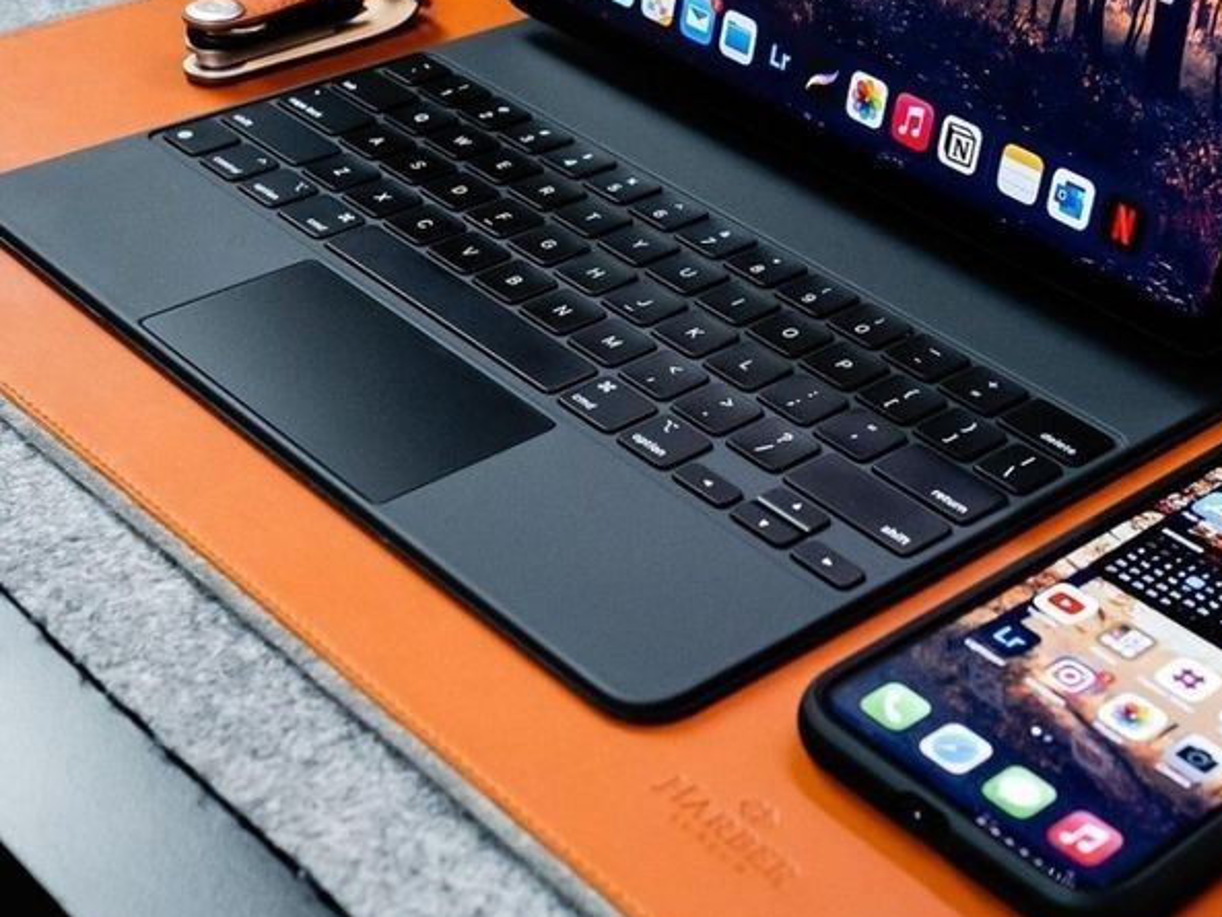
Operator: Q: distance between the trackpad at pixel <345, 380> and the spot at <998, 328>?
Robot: approximately 16 centimetres
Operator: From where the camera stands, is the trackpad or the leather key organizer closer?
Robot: the trackpad
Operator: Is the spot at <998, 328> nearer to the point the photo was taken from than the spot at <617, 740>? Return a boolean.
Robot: false
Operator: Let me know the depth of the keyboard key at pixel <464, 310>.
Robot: approximately 82 centimetres
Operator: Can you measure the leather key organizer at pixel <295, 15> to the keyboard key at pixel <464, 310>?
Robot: approximately 15 centimetres
